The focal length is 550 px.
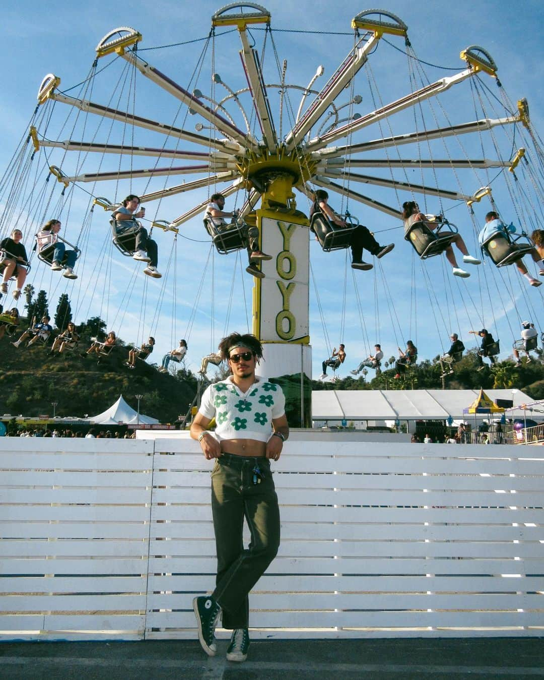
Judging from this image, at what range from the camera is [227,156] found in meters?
16.1

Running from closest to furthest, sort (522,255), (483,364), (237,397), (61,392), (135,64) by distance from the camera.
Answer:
(237,397) → (522,255) → (135,64) → (483,364) → (61,392)

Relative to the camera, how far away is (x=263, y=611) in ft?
12.9

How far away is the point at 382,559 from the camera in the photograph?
13.5 feet

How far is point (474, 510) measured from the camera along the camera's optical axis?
4.27 meters

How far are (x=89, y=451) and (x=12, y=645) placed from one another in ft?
4.40

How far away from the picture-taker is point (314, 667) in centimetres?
337

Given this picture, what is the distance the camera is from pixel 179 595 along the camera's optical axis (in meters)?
3.93

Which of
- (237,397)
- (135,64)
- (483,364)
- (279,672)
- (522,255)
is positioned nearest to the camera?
(279,672)

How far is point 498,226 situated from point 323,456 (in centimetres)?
718

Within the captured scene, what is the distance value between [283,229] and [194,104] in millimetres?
3802

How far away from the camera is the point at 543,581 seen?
4168 mm

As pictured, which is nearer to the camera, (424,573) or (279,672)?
(279,672)

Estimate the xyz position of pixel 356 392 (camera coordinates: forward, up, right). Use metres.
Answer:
(38.53, -3.72, 5.93)

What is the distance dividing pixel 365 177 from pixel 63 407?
202ft

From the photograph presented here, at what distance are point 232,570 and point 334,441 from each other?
1.19 meters

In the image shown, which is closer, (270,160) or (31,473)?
(31,473)

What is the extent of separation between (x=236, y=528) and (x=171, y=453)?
83cm

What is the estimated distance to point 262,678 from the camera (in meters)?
3.20

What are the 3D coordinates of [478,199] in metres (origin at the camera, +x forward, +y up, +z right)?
(18.03, 4.62, 6.79)

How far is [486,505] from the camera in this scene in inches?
169

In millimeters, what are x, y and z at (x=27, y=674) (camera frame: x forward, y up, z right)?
(3193, -1949, -1422)

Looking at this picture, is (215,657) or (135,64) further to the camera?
(135,64)
